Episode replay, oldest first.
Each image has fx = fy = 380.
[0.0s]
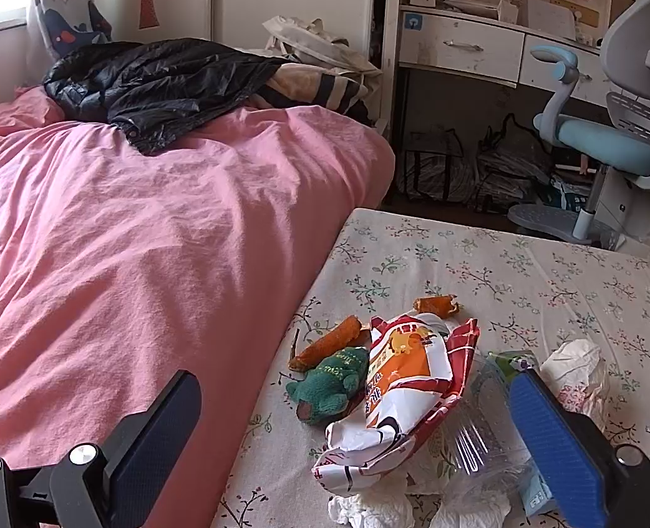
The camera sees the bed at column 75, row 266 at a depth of 0.30 m.
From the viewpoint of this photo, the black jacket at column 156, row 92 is 0.74 m away.
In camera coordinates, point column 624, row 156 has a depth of 0.66 m.
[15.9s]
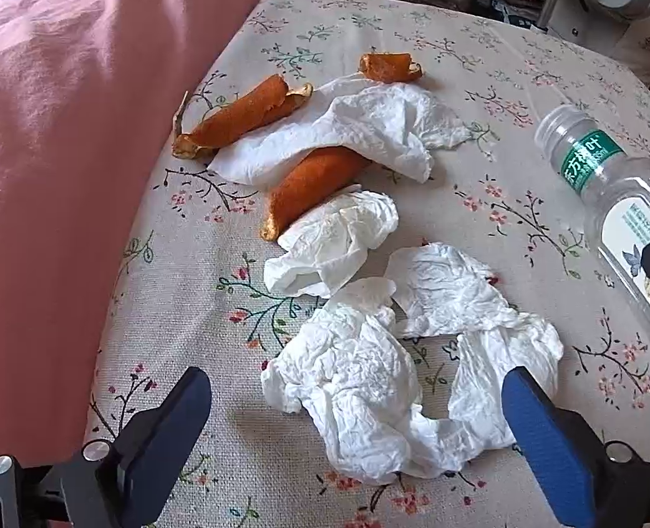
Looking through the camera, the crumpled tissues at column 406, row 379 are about 0.12 m away.
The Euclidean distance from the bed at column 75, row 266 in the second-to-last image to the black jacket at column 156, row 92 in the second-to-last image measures 0.61 m.
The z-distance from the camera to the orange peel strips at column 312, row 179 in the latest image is 0.16 m.
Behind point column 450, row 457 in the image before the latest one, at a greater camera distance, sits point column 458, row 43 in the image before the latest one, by 0.85 m.
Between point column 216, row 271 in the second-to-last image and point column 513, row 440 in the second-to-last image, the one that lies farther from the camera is point column 216, row 271 in the second-to-last image.
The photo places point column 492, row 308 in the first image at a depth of 0.38 m.
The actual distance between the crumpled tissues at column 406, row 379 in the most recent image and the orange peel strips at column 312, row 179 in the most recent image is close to 0.09 m.
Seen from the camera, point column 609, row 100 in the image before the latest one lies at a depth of 0.65 m.
